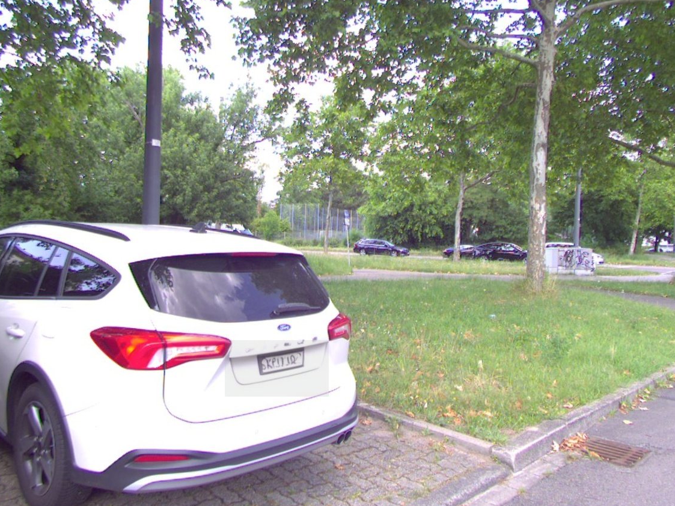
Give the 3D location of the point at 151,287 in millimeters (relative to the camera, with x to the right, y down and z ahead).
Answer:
(-904, 161, 2831)

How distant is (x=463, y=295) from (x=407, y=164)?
23139 mm

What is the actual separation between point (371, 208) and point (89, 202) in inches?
1780

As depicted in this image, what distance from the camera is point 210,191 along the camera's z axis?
26.1m

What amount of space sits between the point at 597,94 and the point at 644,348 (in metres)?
16.4

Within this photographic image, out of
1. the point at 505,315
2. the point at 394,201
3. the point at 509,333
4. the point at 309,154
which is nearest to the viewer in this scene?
the point at 509,333

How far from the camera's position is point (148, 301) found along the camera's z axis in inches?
111

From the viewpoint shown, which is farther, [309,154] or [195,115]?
[309,154]

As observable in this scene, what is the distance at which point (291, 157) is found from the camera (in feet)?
147

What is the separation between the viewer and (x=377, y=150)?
37.1 meters

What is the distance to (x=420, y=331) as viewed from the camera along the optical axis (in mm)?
8189

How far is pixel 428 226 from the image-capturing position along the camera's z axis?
6487 cm

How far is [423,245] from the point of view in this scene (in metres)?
67.6

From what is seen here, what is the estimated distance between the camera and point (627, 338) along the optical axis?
8.49 metres

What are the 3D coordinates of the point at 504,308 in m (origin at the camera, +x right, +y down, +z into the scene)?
(2.86, 0.92, 10.58)

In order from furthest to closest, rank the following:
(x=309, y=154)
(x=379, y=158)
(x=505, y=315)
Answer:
(x=309, y=154) → (x=379, y=158) → (x=505, y=315)

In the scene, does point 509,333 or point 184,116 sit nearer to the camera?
point 509,333

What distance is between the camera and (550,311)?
10.8 metres

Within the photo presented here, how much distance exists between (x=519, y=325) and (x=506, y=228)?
186 ft

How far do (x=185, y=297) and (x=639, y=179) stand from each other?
6387 centimetres

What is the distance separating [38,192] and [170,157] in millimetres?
5633

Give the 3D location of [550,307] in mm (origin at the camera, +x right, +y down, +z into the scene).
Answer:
(3797, 946, 11068)

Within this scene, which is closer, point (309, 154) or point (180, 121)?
point (180, 121)
